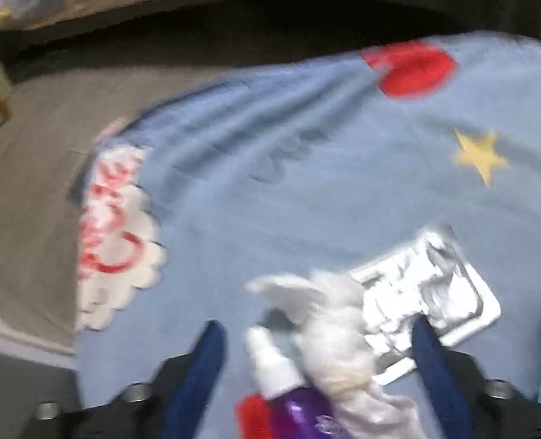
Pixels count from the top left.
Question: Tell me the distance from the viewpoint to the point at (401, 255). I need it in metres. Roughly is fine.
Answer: 0.19 m

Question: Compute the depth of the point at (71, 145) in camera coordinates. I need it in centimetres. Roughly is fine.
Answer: 69 cm

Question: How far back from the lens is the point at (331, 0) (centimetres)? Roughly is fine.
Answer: 76 cm

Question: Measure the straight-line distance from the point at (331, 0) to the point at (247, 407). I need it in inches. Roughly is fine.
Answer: 37 in

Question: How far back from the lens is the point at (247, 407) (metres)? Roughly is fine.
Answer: 0.16 m

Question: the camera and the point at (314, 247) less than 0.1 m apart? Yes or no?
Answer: No

